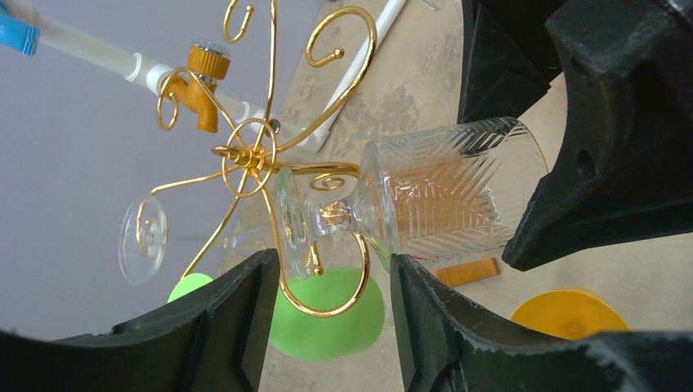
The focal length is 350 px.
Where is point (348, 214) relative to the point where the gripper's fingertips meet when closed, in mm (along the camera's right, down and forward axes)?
(6, -16, 21)

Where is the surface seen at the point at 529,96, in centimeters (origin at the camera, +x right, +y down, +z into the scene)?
(9.4, -5.2, 18.3)

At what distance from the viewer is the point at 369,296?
31.4 centimetres

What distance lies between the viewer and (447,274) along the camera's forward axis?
1.484 feet

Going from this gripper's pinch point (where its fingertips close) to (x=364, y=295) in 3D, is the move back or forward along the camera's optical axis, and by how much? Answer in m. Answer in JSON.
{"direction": "forward", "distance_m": 0.160}

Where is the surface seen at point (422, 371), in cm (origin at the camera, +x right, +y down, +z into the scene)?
(1.9, 4.6, 9.3)

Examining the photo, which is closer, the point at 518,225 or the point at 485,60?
the point at 518,225

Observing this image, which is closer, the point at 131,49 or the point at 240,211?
the point at 131,49

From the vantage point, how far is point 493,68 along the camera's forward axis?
0.171 m

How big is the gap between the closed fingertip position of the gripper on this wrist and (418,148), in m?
0.061

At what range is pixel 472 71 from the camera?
171 millimetres

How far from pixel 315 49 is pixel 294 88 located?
0.088m

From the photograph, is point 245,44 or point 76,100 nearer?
point 76,100

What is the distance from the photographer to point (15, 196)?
0.482 metres

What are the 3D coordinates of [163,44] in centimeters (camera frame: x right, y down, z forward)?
(-29.3, -23.8, 54.4)

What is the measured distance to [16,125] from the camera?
0.460 m

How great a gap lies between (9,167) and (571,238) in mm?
639

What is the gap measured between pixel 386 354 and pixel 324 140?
14.34 inches

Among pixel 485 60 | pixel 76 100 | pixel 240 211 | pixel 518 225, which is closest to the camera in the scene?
pixel 518 225

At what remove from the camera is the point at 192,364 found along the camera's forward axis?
2.86 inches

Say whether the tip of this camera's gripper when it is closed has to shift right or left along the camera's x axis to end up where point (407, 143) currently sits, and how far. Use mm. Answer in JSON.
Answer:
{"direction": "right", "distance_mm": 34}

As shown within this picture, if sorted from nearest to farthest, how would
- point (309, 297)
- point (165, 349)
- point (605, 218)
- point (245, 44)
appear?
point (165, 349) → point (605, 218) → point (309, 297) → point (245, 44)

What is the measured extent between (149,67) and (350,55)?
1.178 feet

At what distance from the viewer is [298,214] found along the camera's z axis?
0.168 metres

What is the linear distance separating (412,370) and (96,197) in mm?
612

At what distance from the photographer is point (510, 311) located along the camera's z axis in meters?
0.420

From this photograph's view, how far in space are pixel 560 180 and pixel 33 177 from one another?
637 mm
